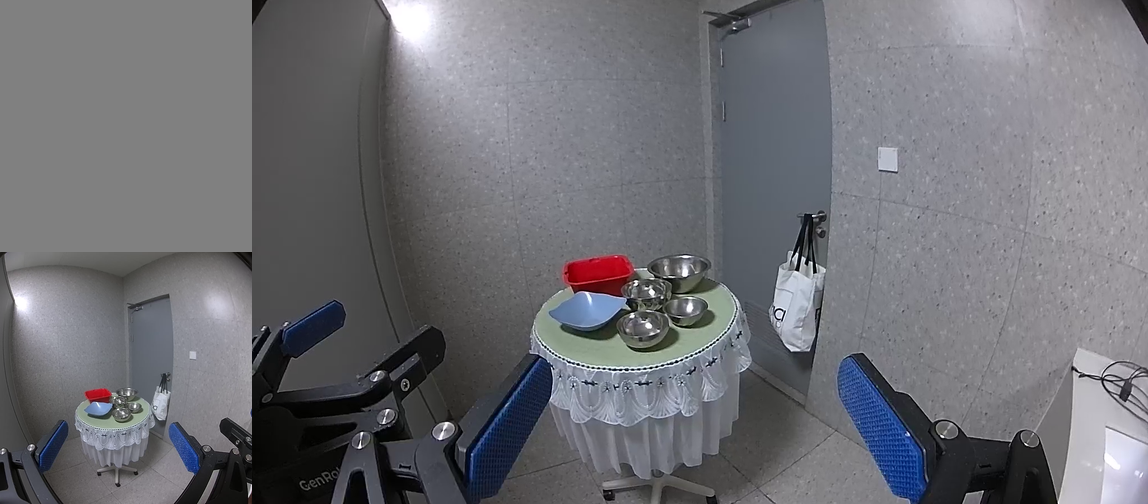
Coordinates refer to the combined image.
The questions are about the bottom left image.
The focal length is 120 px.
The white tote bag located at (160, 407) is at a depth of 1.82 metres.
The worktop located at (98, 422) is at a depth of 0.84 metres.
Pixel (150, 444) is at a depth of 1.70 metres.
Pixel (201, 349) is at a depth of 1.27 metres.
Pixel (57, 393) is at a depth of 1.68 metres.
